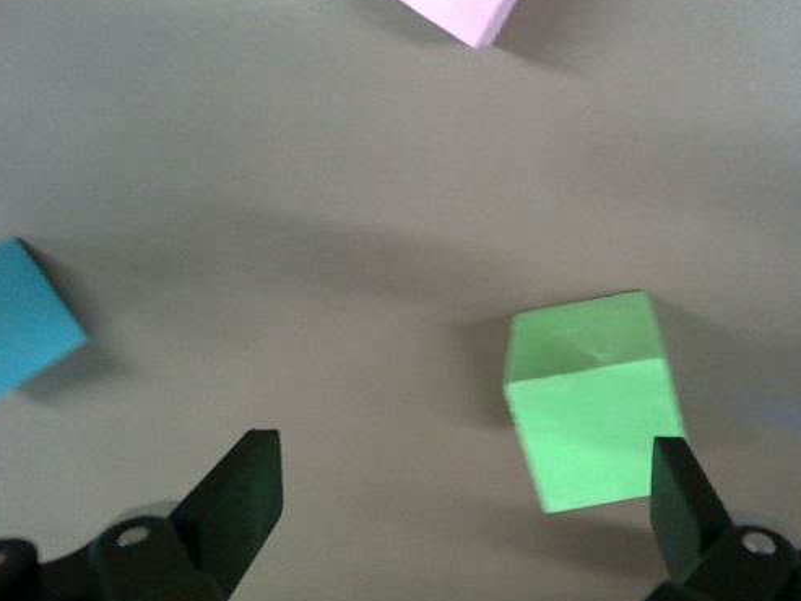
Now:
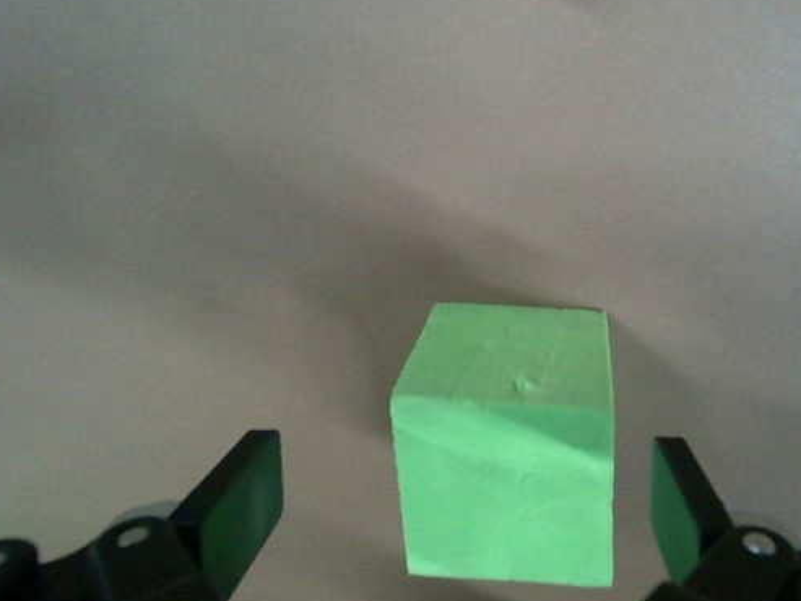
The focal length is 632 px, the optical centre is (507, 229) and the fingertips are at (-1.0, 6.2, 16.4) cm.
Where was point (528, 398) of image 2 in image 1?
[601, 364]
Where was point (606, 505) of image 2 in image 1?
[676, 428]
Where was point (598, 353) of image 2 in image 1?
[645, 320]
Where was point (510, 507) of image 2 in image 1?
[608, 445]
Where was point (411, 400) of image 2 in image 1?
[518, 384]
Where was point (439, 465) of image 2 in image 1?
[550, 426]
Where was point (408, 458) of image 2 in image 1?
[527, 426]
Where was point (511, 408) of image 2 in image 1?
[590, 374]
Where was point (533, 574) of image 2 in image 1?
[637, 490]
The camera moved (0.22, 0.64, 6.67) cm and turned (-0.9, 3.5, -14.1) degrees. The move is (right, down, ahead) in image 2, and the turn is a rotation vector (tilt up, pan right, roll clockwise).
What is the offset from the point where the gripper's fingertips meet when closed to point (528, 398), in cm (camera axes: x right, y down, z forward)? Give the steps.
Match in image 1: (601, 364)
Lens distortion: small
Corrected for the turn = (601, 364) rotated by (0.9, -3.5, 14.1) degrees = (528, 367)
Disparity in y = 367 - 398 = -31 px
Pixels from centre = 367 - 229 = 138 px
Depth = (focal length * move down - pixels from centre * move ahead) / disparity = (632 * 0.64 - 138 * 6.67) / (-31) = (404.48 - 920.46) / (-31) = -515.98 / (-31) = 16.6 cm
Right of the camera = (x - centre x) * depth / focal length = (528 - 507) * 16.6 / 632 = 0.6 cm
Down from the camera = (y - centre y) * depth / focal length = (398 - 229) * 16.6 / 632 = 4.4 cm
Offset = (right, down, depth) - fingertips = (0.6, 4.4, 16.6) - (-1.0, 6.2, 16.4) = (1.6, -1.8, 0.2) cm
Between the fingers? maybe
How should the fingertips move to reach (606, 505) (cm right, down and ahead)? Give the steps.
Match in image 1: (676, 428)
Lens distortion: small
Corrected for the turn = (676, 428) rotated by (0.9, -3.5, 14.1) degrees = (584, 445)
Disparity in y = 445 - 505 = -60 px
Pixels from centre = 445 - 229 = 216 px
Depth = (focal length * move down - pixels from centre * move ahead) / disparity = (632 * 0.64 - 216 * 6.67) / (-60) = (404.48 - 1440.72) / (-60) = -1036.24 / (-60) = 17.3 cm
Right of the camera = (x - centre x) * depth / focal length = (606 - 507) * 17.3 / 632 = 2.7 cm
Down from the camera = (y - centre y) * depth / focal length = (505 - 229) * 17.3 / 632 = 7.6 cm
Offset = (right, down, depth) - fingertips = (2.7, 7.6, 17.3) - (-1.0, 6.2, 16.4) = (3.7, 1.4, 0.9) cm
Between the fingers? maybe
